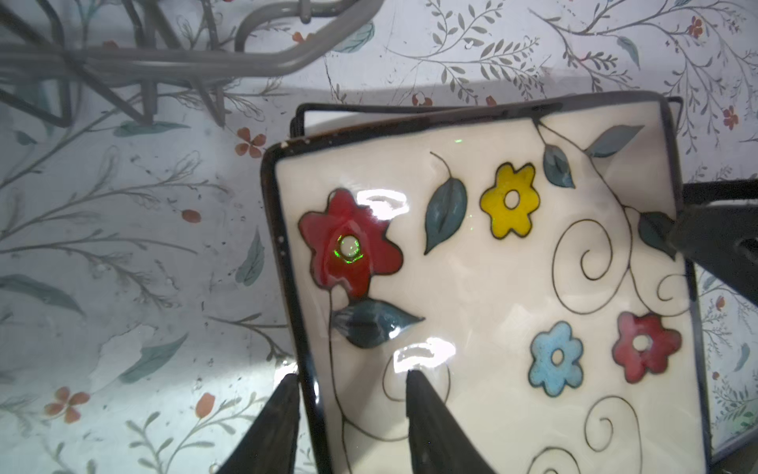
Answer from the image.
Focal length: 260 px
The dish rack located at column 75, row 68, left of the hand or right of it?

left

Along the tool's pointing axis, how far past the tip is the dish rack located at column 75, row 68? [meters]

0.068 m

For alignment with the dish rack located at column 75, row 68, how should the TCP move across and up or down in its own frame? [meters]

0.116 m left, 0.097 m up

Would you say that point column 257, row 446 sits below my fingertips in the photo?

yes

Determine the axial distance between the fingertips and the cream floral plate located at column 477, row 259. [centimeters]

4.2 cm

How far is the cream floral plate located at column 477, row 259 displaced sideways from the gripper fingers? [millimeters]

57 mm right

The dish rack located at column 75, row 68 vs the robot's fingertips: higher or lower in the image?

higher

